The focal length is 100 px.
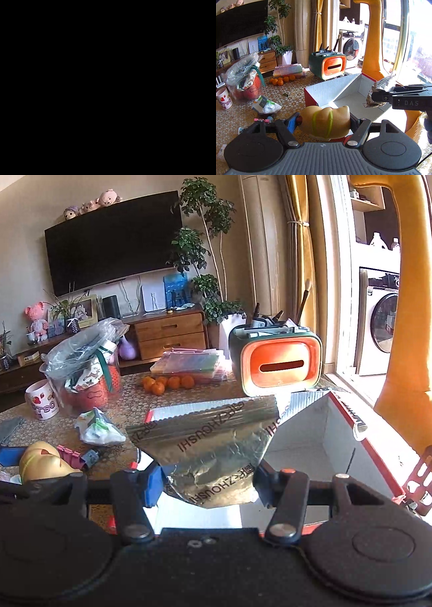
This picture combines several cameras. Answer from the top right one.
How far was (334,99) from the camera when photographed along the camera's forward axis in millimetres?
425

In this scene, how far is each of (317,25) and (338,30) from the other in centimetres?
41.2

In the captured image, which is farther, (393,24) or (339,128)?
(393,24)

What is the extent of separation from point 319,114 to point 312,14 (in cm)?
178.0

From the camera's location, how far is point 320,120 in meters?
0.110

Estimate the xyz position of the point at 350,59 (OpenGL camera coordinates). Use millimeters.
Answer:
(582, 636, -2040)

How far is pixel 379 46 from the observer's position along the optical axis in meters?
0.628

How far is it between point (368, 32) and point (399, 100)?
748mm

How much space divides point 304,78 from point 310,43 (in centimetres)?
127.7

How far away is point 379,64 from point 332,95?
0.530m

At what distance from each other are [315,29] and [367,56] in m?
1.128

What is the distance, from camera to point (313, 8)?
4.133 ft

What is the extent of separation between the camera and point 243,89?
36.4 cm

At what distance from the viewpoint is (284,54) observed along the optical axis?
1559 mm

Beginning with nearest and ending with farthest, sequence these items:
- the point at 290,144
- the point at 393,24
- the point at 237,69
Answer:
the point at 290,144, the point at 237,69, the point at 393,24

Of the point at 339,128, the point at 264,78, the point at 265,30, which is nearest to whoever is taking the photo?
the point at 339,128

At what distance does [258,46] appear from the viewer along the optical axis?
4.895 ft

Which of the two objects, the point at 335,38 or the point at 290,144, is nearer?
the point at 290,144

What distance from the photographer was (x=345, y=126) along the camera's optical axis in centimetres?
10.8

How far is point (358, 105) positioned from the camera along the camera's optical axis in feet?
1.345

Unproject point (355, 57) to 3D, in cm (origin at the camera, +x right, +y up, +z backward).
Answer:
(72.7, 71.4, -212.0)

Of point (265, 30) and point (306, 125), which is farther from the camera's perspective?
point (265, 30)

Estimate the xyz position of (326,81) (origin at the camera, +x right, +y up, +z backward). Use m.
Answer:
(0.013, 0.028, -0.357)
